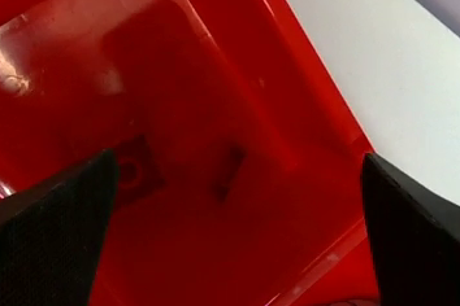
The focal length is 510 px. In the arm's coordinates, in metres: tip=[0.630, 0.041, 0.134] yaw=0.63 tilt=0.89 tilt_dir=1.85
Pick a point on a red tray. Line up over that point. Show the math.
Red tray: pixel (126, 25)
Where the gripper would land: (159, 122)
Error right in the image ~ -0.015 m
Error up in the image ~ 0.046 m
Image right, in the arm's axes = (cos(yaw), sin(yaw)) = (cos(0.63), sin(0.63)) = (0.808, 0.589)
Image up, in the arm's axes = (-sin(yaw), cos(yaw)) = (-0.589, 0.808)
Move = error right * image right + error up * image up = -0.015 * (0.808, 0.589) + 0.046 * (-0.589, 0.808) = (-0.039, 0.028) m
New position = tip + move = (0.630, 0.041) + (-0.039, 0.028) = (0.591, 0.069) m
Length of the move = sqrt((-0.039)**2 + 0.028**2) = 0.048 m
Already lined up (within 0.02 m)? 0.048 >= 0.02, so no
